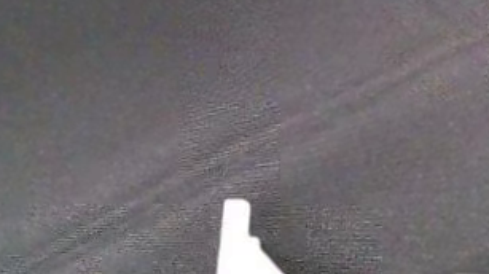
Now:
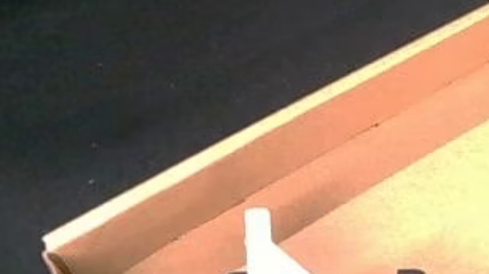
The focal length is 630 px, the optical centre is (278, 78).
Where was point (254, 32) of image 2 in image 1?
out of view
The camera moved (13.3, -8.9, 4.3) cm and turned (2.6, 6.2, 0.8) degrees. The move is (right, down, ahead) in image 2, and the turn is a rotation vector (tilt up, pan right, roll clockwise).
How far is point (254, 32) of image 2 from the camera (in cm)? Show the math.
Match in image 1: out of view, so can't triangulate
Depth ≈ 29.0 cm
